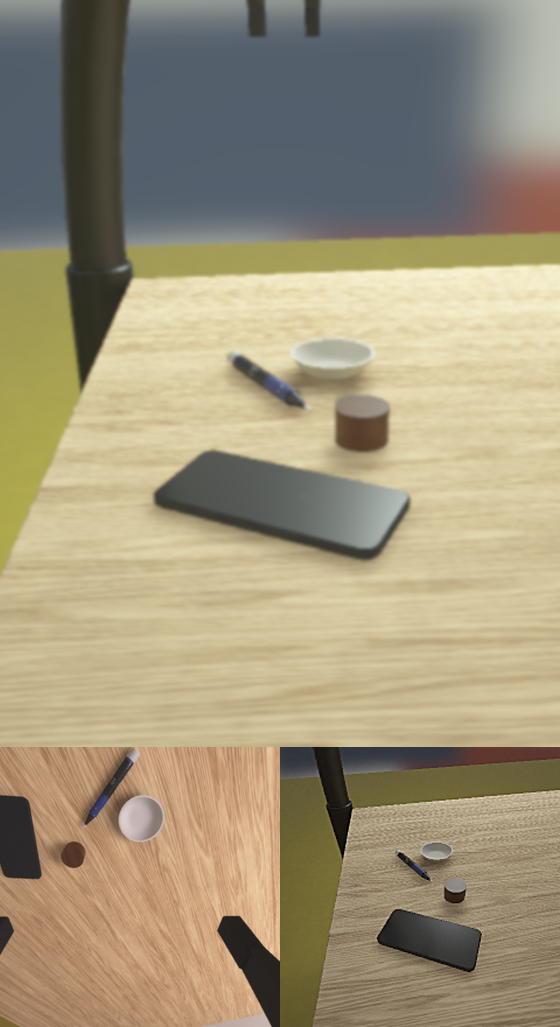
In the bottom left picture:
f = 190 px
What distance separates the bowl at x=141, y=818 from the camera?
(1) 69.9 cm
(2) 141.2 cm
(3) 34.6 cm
(3) 34.6 cm
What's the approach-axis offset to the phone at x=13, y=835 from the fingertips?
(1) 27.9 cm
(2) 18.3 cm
(1) 27.9 cm
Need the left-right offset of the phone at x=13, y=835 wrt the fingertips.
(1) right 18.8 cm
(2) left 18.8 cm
(2) left 18.8 cm
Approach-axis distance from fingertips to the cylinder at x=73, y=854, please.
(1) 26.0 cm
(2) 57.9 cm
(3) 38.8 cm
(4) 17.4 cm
(1) 26.0 cm
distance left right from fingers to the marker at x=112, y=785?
left 0.5 cm
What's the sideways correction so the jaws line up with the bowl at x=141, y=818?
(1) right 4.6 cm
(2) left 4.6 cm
(1) right 4.6 cm
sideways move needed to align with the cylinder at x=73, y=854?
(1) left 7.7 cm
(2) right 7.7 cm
(1) left 7.7 cm
